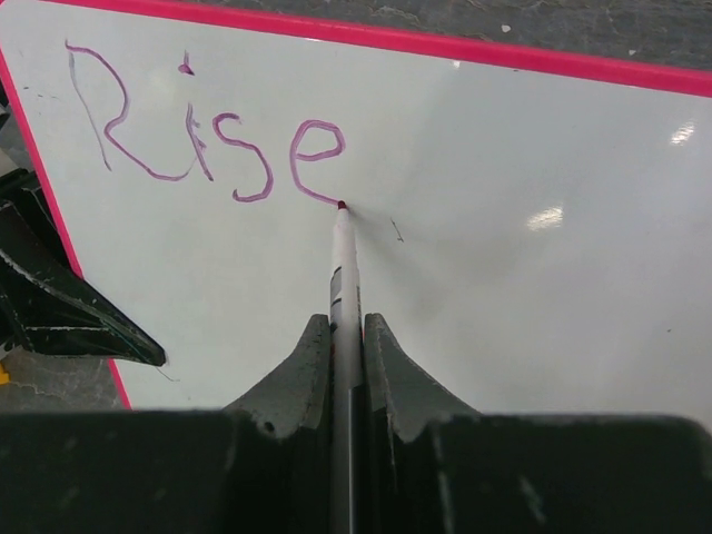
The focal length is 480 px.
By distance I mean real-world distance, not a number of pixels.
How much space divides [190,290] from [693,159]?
21.7cm

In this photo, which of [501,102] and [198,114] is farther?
[198,114]

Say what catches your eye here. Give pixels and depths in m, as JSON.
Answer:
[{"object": "whiteboard", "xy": [576, 289], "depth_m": 0.170}, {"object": "marker", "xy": [344, 278], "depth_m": 0.153}]

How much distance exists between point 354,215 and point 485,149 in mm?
56

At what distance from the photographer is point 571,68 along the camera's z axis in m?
0.135

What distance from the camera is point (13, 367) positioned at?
41.5 cm

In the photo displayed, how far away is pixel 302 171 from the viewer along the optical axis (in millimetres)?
185

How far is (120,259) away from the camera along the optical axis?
25.5 centimetres

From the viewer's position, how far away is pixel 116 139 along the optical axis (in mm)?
210

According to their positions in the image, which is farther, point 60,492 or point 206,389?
point 206,389

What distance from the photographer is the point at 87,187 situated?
23.2cm

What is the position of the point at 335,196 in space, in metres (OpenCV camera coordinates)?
(-0.008, -0.027, 0.185)

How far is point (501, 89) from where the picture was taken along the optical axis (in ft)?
0.473

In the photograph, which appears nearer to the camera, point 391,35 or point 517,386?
point 391,35

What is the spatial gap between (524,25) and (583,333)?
0.310 metres

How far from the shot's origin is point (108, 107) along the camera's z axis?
201 millimetres

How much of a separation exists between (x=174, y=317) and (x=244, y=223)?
9.0 cm

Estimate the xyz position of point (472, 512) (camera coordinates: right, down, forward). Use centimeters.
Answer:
(0.8, 1.7, 3.3)
